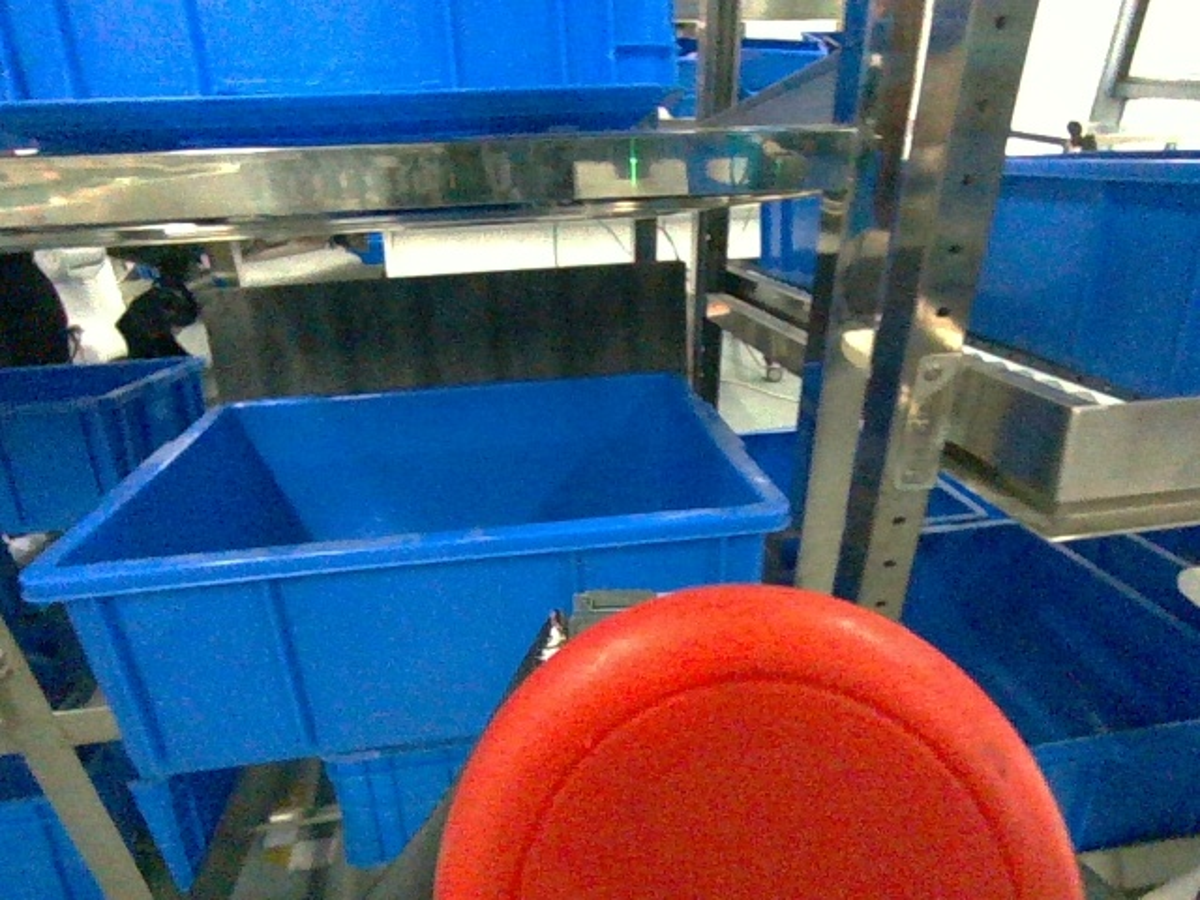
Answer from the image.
Q: how wide the large blue container seen at (327, 576) is?
(A) 44 cm
(B) 22 cm
(C) 90 cm
A: A
Q: what is distance of the large blue container seen at (327, 576) to the camera
(A) 14 cm
(B) 26 cm
(C) 47 cm
(D) 8 cm
A: C
Q: Give me the range from the camera to the large blue bin seen at (98, 74).
(A) 26 cm
(B) 40 cm
A: B
